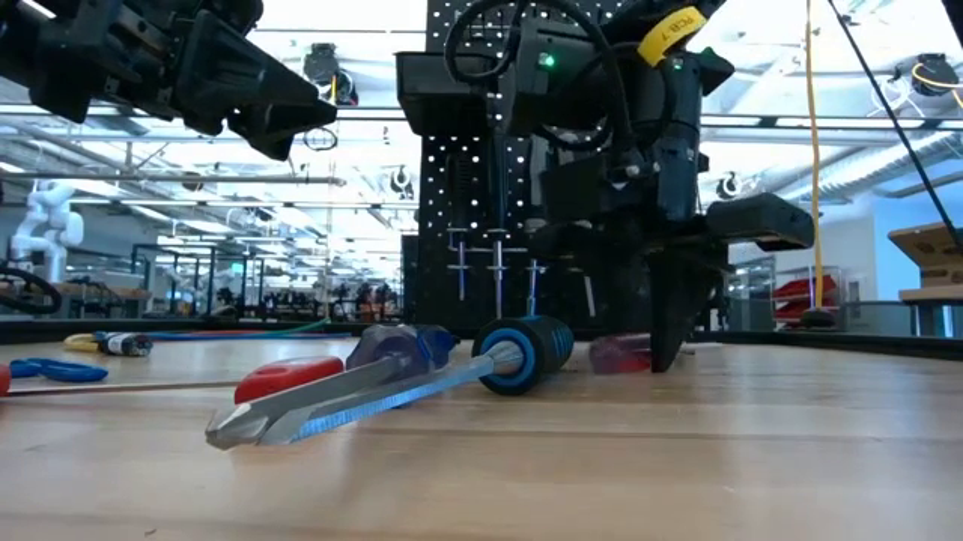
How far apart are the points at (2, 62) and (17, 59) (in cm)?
0.9
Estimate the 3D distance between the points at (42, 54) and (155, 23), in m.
0.09
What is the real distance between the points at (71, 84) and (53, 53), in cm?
2.1
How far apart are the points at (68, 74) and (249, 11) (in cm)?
13.0
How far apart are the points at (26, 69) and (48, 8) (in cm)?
4.9
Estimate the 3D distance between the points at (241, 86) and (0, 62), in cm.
19.7
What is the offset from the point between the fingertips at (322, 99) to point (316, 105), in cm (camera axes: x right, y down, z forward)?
-0.9, -0.1, 1.5
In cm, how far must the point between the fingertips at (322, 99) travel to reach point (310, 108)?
2.1
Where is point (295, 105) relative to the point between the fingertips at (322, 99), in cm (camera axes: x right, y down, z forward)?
-2.6, -0.3, 2.1
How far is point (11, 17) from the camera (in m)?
0.34
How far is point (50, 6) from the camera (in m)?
0.35
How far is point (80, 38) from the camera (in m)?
0.25
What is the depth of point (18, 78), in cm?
37.0
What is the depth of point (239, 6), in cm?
35.7
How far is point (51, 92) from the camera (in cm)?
35.2
